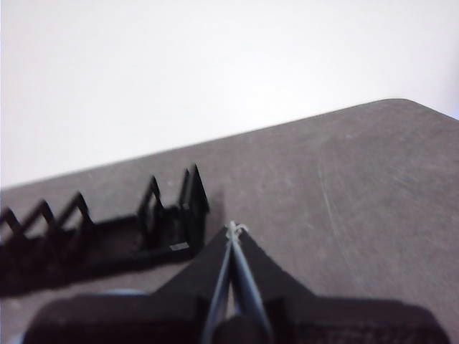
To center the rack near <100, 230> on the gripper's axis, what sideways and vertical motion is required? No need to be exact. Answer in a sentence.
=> In the gripper frame, pointing the fingers straight at the rack near <100, 230> calls for a shift of 21 centimeters to the left and 19 centimeters down.
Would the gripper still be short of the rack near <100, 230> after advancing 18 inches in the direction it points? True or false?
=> False.
